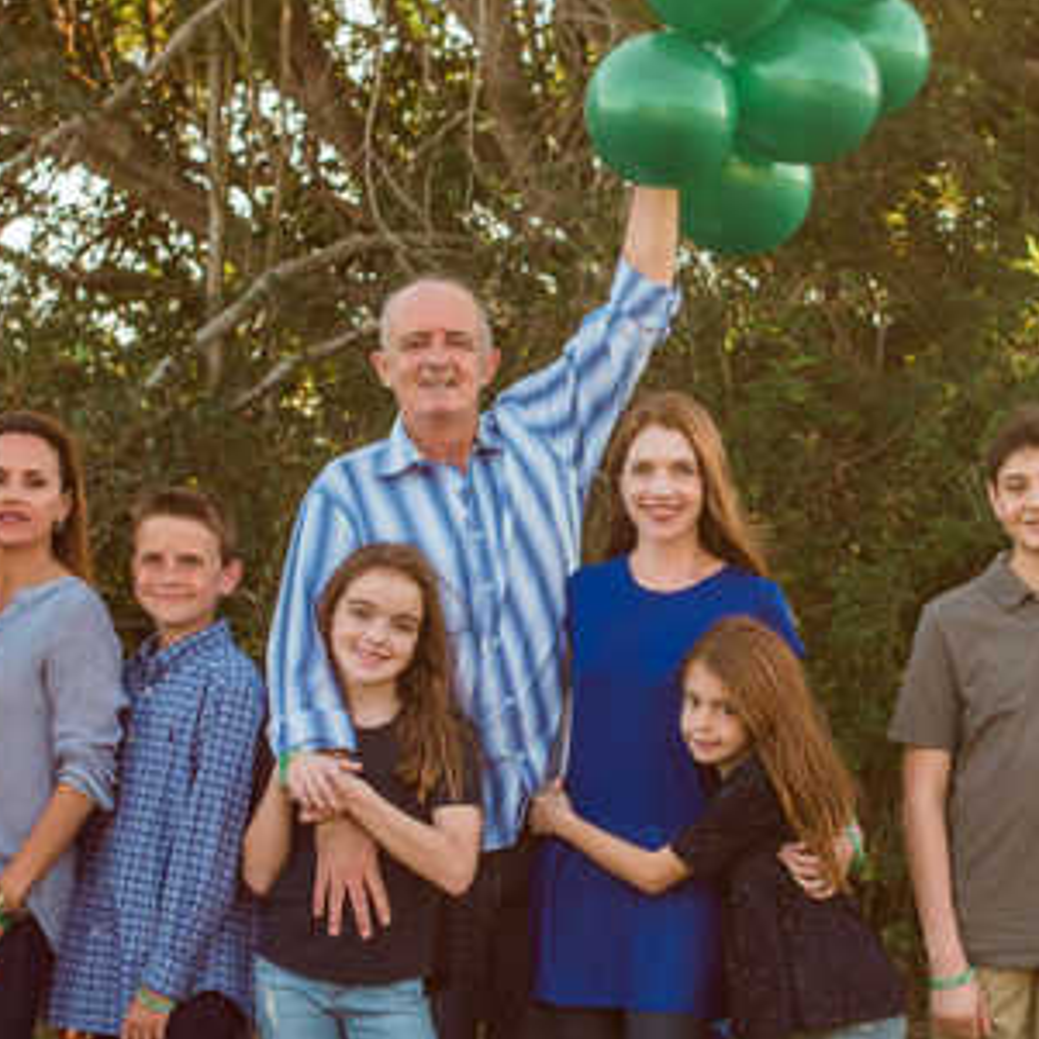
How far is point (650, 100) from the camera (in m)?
5.312
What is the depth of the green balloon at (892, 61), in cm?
578.9
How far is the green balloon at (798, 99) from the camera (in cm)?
542.6
